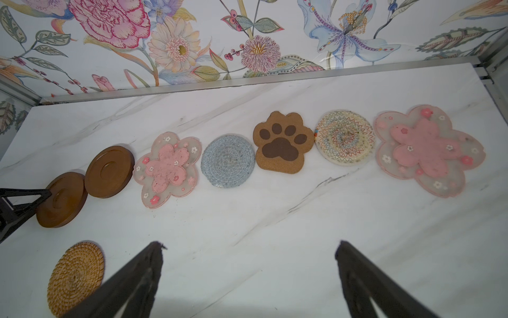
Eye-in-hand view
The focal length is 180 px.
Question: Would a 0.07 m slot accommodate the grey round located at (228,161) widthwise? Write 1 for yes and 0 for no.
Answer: 0

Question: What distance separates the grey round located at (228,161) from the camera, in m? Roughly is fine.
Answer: 0.35 m.

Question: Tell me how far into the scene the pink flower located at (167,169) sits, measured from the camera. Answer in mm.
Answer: 369 mm.

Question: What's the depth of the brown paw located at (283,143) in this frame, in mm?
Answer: 343 mm.

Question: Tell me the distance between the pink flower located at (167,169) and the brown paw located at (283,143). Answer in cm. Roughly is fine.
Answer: 24 cm.

